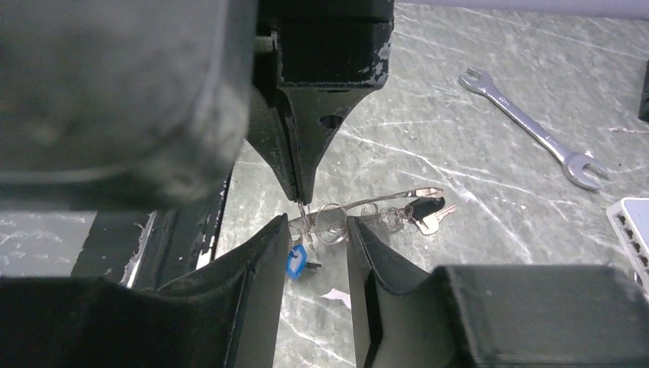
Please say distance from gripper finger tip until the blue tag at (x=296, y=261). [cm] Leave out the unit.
15.7
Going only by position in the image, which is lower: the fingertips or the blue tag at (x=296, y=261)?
the blue tag at (x=296, y=261)
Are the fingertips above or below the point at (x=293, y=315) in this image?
above
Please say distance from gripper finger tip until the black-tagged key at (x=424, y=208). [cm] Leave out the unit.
23.0
